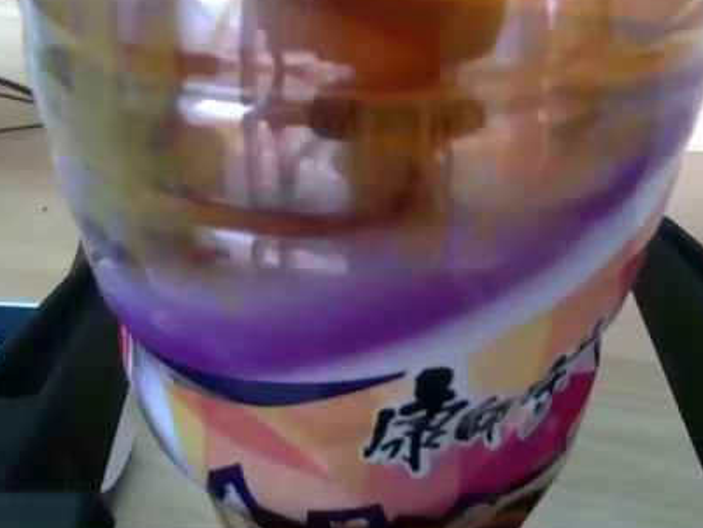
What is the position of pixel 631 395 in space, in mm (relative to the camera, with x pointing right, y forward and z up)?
(111, 227, -52)

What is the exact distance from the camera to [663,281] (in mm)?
104

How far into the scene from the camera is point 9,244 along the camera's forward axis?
0.305 metres

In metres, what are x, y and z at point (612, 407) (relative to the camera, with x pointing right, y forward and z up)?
(0.101, 0.223, -0.056)

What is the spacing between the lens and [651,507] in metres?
0.190

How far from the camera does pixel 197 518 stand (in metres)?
0.187

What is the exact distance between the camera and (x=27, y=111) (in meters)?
0.442

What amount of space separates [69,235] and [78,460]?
0.857 ft

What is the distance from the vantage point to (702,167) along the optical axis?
0.377m

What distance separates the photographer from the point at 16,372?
0.258 ft

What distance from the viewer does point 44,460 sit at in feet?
0.235

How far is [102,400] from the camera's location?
0.295ft

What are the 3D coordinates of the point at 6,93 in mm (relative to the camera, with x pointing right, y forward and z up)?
(-278, 455, 137)
